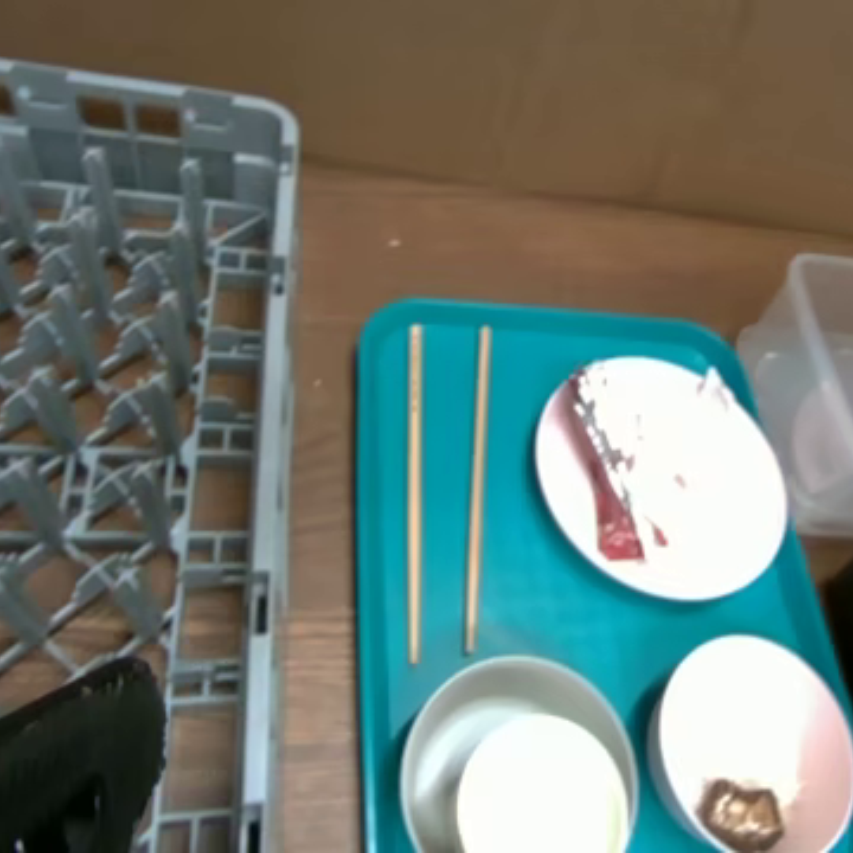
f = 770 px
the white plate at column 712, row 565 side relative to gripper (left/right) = Right.
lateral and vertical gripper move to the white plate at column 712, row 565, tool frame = 121 mm right / 241 mm down.
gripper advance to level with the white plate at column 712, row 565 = 358 mm.
